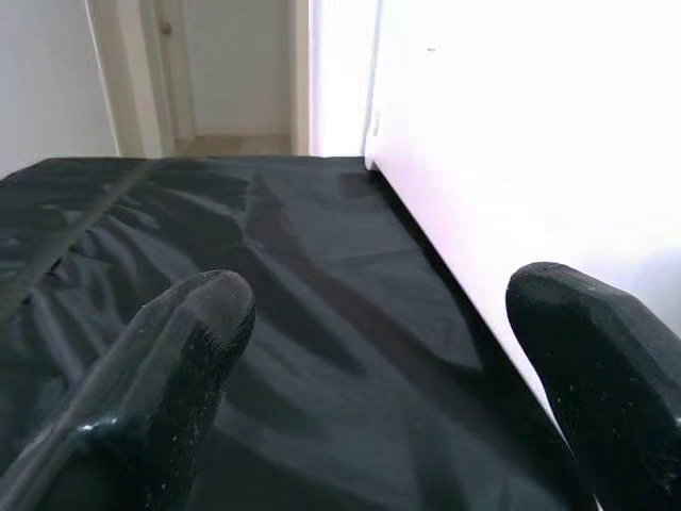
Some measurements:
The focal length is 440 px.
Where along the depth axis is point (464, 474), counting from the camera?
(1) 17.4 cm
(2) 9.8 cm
(1)

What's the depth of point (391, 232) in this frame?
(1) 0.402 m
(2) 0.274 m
(1)

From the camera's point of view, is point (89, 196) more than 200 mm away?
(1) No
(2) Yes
(2)

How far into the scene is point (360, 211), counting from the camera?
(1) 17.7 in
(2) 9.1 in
(1)

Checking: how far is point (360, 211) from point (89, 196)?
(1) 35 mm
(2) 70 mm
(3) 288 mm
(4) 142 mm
(3)

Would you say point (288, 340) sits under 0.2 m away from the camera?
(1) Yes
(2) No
(2)

